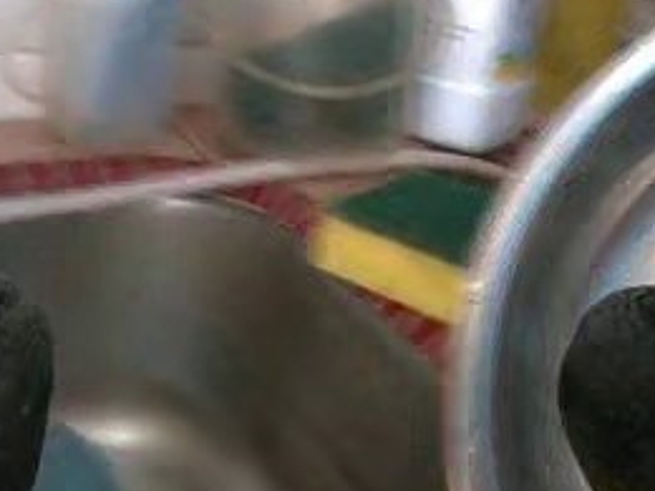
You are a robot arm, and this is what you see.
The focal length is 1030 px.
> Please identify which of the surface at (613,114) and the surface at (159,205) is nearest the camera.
the surface at (613,114)
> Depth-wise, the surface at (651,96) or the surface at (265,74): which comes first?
the surface at (651,96)
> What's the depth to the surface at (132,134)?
48.4 cm
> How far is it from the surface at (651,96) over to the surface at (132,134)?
34.5 cm
